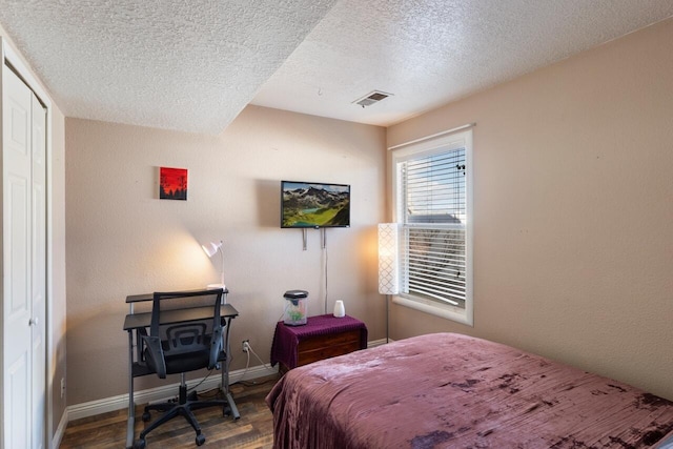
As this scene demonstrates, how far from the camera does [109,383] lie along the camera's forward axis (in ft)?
8.90

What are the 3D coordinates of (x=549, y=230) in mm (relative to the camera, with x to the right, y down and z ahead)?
(1474, 44, 2391)

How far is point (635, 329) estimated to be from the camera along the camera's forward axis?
197cm

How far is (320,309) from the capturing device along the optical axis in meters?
3.54

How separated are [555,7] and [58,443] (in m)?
3.93

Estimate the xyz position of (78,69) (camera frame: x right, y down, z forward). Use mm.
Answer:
(-1384, -829, 1852)

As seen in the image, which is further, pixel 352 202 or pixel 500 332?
pixel 352 202

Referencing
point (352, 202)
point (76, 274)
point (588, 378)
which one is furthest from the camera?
point (352, 202)

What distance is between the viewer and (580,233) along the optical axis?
7.28ft

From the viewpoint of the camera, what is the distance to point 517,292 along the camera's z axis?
260 centimetres

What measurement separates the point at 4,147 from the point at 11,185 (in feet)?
0.59

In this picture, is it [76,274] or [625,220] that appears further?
[76,274]

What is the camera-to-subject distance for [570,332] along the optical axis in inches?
89.1

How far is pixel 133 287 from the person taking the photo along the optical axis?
2.79 metres

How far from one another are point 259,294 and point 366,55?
2.23 m

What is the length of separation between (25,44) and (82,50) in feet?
0.71

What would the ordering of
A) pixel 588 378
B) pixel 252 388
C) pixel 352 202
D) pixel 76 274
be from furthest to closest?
pixel 352 202
pixel 252 388
pixel 76 274
pixel 588 378

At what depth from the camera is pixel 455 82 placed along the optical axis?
8.77ft

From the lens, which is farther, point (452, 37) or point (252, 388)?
point (252, 388)

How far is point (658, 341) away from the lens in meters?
1.88

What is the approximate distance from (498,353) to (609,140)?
149 cm

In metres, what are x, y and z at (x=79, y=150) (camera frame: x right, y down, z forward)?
(-1.95, -0.56, 2.61)

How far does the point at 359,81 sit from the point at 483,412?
2.30 metres
